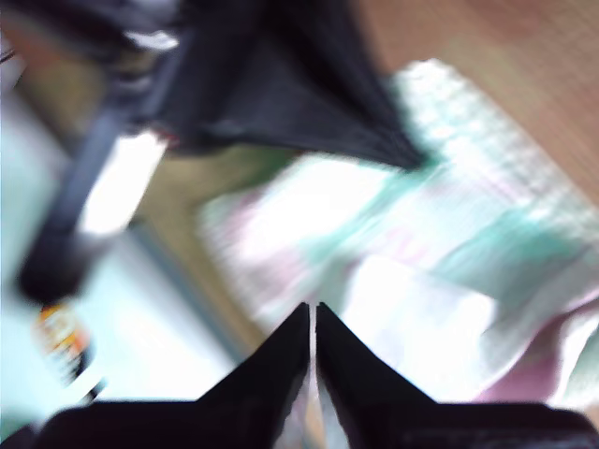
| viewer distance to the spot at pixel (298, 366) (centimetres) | 9.4 |
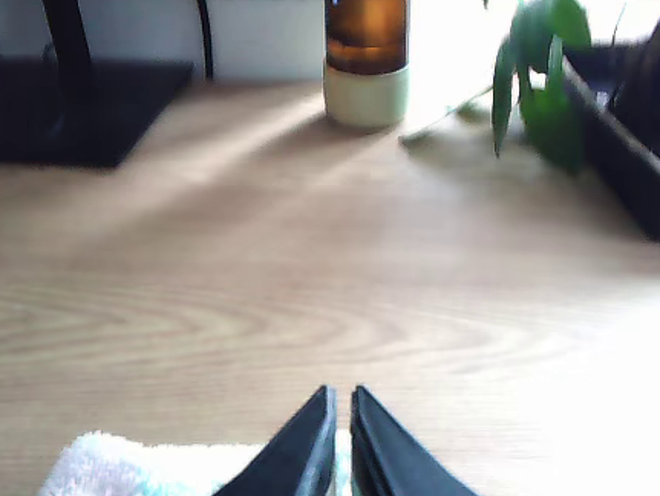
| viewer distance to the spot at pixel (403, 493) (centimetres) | 8.9 |
